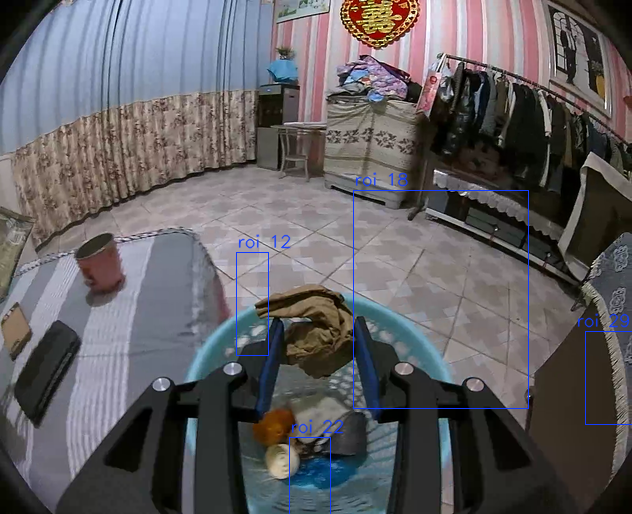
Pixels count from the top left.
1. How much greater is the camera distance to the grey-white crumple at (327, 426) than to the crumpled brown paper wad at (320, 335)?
17.4cm
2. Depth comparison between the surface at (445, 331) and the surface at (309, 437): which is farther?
the surface at (445, 331)
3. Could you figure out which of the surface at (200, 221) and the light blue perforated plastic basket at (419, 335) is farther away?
the surface at (200, 221)
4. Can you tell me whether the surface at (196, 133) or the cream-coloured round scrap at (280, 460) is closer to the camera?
the cream-coloured round scrap at (280, 460)
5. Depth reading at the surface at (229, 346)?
22.7cm
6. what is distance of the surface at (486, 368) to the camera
69.9cm
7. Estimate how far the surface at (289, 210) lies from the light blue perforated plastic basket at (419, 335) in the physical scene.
154.9cm
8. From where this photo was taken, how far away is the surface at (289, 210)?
169.3cm
